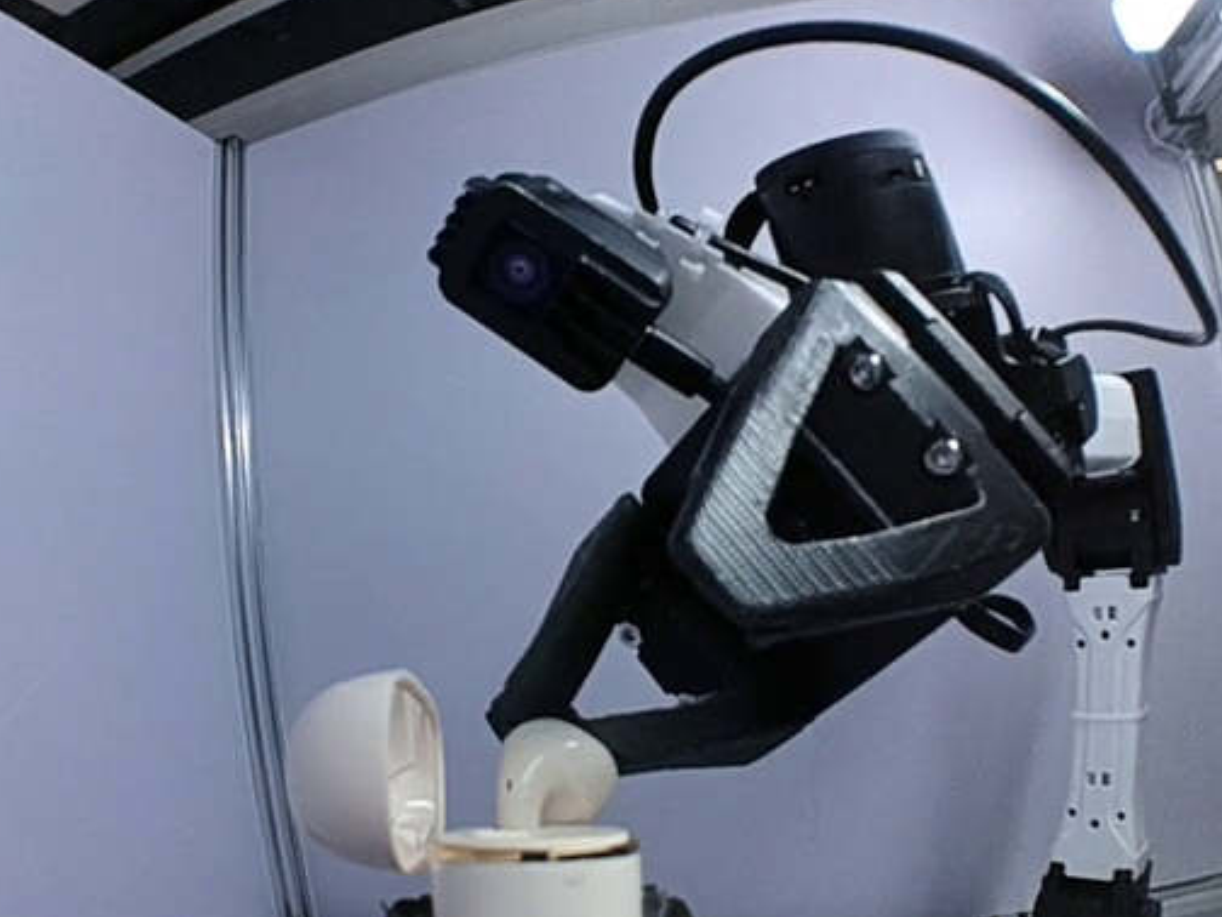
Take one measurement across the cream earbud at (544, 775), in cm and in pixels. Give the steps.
Real size ≈ 1.7 cm
Opposite edges: (500, 775), (617, 775)
Size in the image = 617 - 500 = 117 px
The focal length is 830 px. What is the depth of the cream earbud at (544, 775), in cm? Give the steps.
Distance = focal length * real size / size in the image = 830 * 1.7 / 117 = 12.1 cm
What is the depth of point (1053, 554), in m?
0.456
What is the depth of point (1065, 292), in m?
0.623
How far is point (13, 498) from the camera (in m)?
0.602
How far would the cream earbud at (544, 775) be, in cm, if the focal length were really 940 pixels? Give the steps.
Distance = focal length * real size / size in the image = 940 * 1.7 / 117 = 13.7 cm
